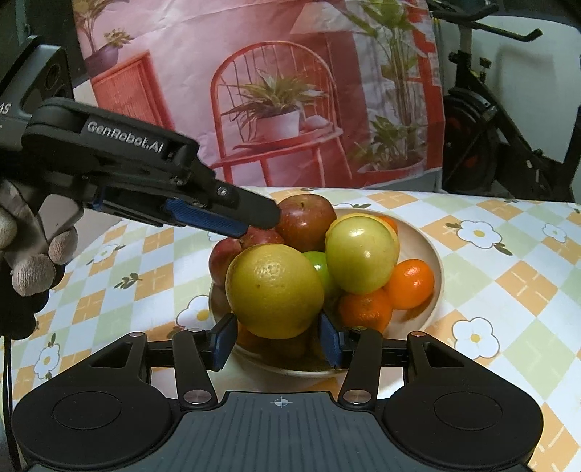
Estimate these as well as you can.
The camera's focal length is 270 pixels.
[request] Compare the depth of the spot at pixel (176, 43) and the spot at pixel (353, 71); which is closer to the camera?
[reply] spot at pixel (176, 43)
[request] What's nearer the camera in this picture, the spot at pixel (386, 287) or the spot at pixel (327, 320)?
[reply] spot at pixel (327, 320)
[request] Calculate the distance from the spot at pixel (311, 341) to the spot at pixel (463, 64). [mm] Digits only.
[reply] 1226
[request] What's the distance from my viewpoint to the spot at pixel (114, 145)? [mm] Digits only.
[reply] 82
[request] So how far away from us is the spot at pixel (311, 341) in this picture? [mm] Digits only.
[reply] 166
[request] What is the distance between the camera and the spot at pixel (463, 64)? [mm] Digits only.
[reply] 697
